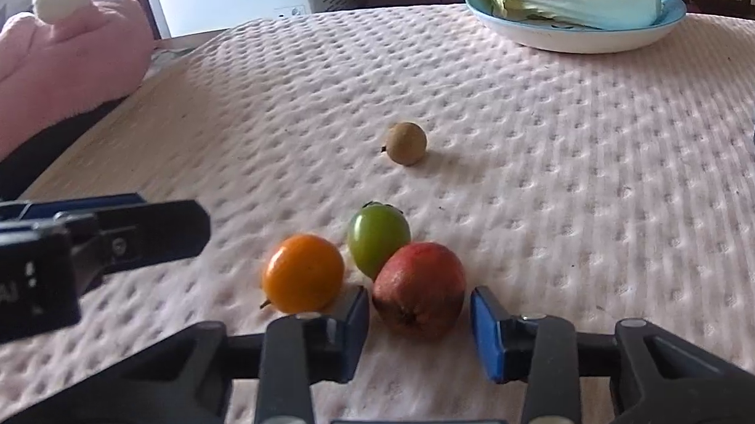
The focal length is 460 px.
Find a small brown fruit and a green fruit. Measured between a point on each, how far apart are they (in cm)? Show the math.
Small brown fruit: at (406, 144), depth ≈ 24.7 cm
Green fruit: at (379, 236), depth ≈ 18.5 cm
Gap across the image ≈ 4.4 cm
Depth gap = 24.7 − 18.5 = 6.2 cm
Total distance = √(gap across the image² + depth gap²) = √(4.4² + 6.2²) = 7.6 cm
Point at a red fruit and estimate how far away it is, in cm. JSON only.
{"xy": [420, 289], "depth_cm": 15.4}
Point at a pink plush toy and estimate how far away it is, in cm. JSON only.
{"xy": [53, 65], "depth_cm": 31.5}
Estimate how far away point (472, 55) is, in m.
0.36
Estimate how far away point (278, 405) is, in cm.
6.1
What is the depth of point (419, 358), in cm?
15.9
